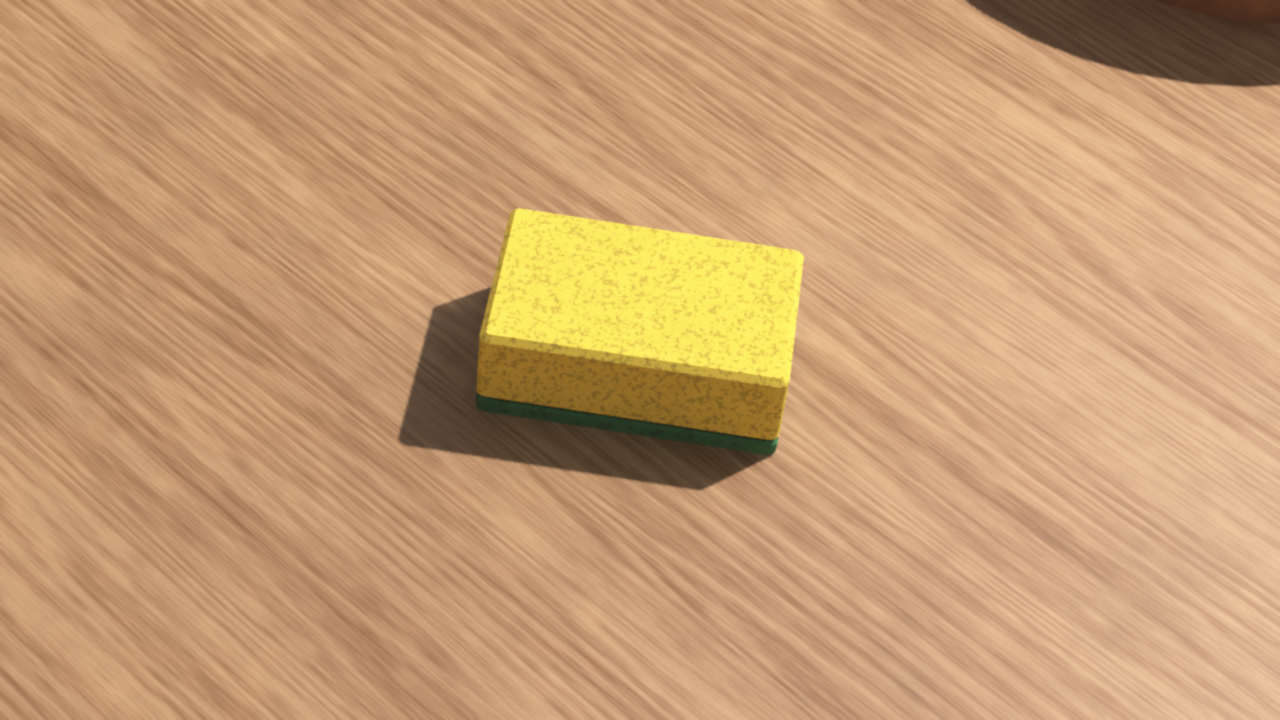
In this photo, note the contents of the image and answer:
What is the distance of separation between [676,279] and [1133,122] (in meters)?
0.222

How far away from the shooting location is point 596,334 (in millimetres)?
744

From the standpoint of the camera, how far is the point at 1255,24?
0.942 meters

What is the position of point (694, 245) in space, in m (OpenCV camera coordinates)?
(0.017, -0.037, 0.776)

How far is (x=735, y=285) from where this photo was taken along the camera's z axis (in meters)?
0.765

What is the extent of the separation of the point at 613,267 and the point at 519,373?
0.047m

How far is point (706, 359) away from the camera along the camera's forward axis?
0.741 m

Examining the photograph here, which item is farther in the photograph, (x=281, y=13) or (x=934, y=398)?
(x=281, y=13)

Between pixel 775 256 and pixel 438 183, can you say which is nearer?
pixel 775 256

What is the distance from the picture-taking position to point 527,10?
2.978 feet

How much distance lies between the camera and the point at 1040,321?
0.814 metres

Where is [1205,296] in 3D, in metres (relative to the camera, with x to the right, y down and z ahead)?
(0.193, -0.022, 0.830)

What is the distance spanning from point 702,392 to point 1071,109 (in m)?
0.230

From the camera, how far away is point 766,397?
74.1 centimetres

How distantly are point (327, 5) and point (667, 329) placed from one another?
0.230 m

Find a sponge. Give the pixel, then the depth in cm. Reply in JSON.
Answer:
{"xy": [640, 331], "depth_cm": 74.6}

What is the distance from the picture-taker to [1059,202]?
0.858 meters

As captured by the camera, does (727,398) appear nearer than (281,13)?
Yes
